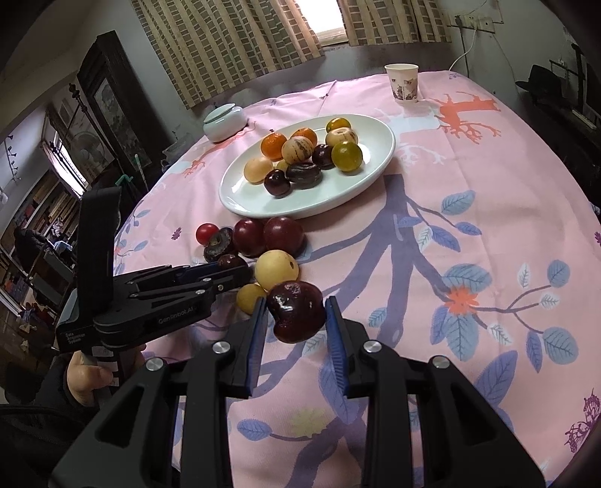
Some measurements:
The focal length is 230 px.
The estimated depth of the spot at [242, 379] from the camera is 0.065 m.
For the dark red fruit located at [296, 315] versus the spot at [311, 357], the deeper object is the spot at [311, 357].
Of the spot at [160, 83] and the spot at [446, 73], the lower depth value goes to the spot at [446, 73].
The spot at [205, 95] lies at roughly 1.077 m from the camera.
